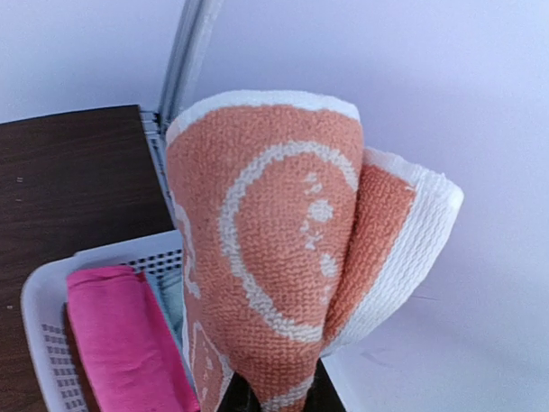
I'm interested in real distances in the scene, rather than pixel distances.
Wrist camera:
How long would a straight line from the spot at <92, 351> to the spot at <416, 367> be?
10.3 in
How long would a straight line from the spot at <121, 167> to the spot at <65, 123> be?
5.6 in
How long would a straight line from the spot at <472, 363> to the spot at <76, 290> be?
12.5 in
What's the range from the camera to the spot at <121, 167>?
16.8 in
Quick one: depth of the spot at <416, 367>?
8.3 in
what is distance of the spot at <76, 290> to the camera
8.5 in
